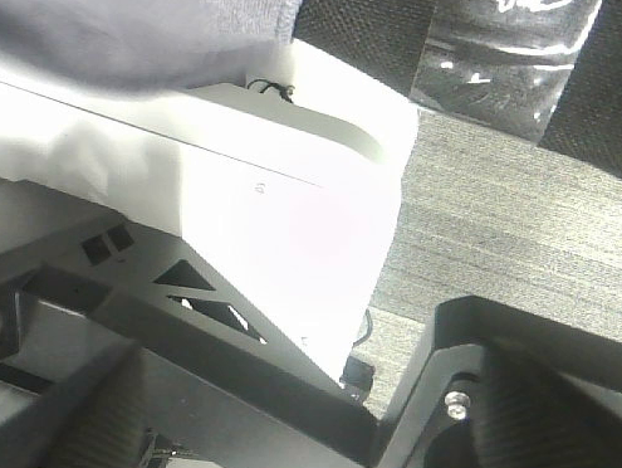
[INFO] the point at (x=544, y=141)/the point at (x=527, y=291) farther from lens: the point at (x=527, y=291)
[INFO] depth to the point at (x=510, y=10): 7.2 inches
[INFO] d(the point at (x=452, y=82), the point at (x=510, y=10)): 1.0 inches
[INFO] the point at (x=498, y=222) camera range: 40.2 inches
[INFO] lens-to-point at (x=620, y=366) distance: 8.6 inches
